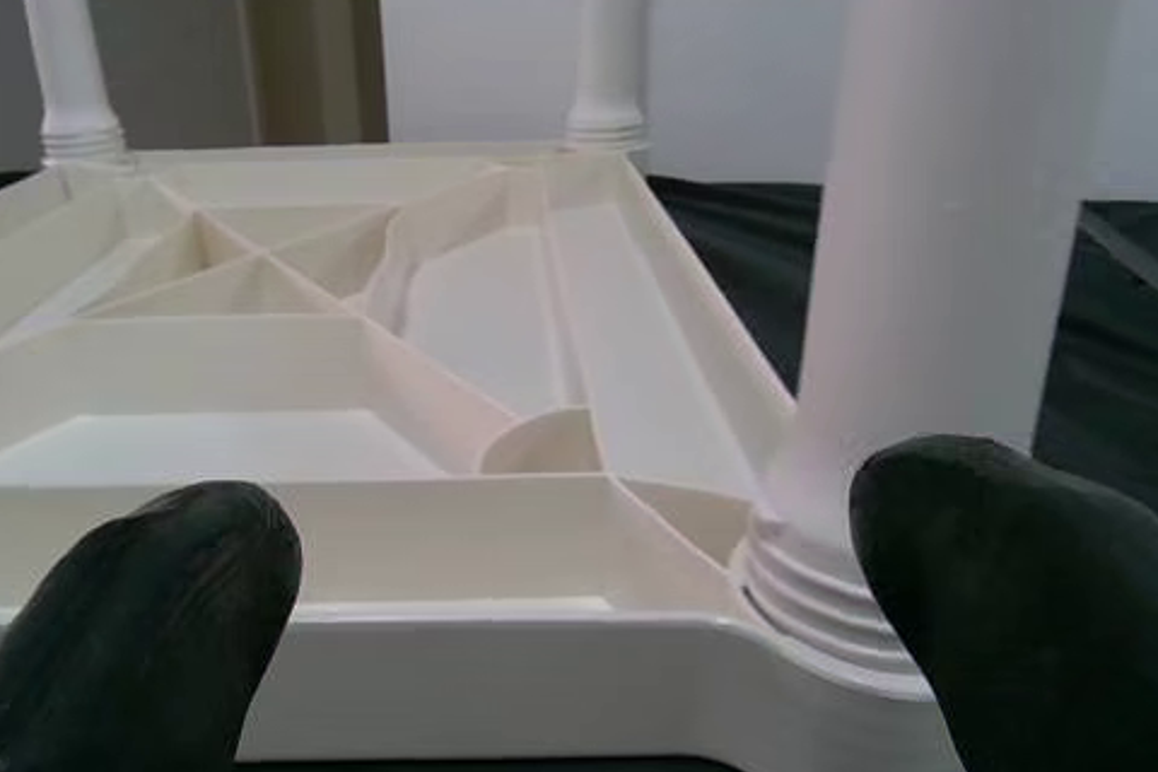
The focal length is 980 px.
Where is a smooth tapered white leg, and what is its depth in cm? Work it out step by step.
Pixel: (606, 119)
Opposite edges: (583, 0), (646, 2)
Span in the image = sqrt((646 - 583)^2 + (2 - 0)^2) = 63 px
Real span ≈ 3.5 cm
Depth = focal length * real span / span in the image = 980 * 3.5 / 63 = 54.4 cm
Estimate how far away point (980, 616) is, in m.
0.080
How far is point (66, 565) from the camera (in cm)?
7.5
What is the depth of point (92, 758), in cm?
6.1
